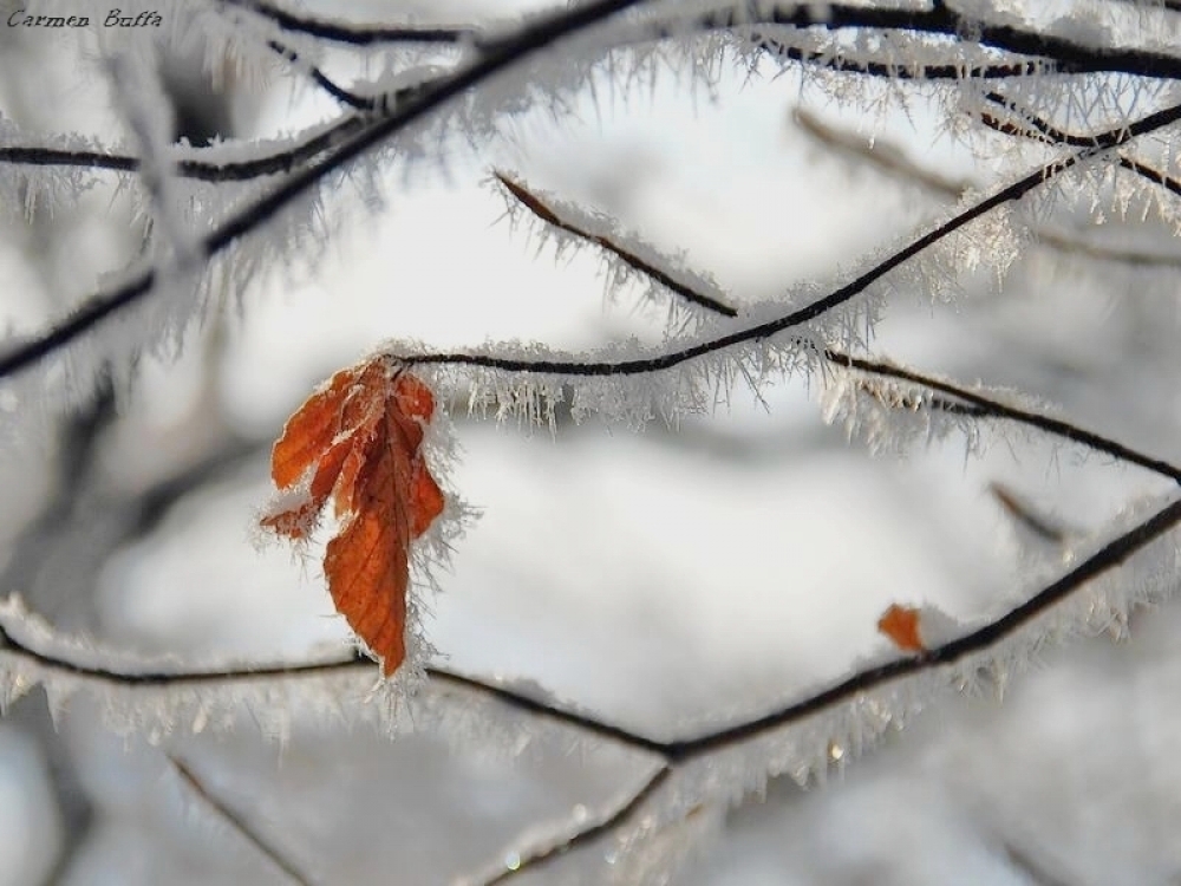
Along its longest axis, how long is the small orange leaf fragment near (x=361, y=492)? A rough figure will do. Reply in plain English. around 6 cm
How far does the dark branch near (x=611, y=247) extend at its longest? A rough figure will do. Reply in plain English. It's about 5 cm long.
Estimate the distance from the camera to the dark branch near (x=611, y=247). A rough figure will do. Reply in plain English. Depth: 32 cm.
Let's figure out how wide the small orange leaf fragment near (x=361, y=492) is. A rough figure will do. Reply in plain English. Around 4 cm across.
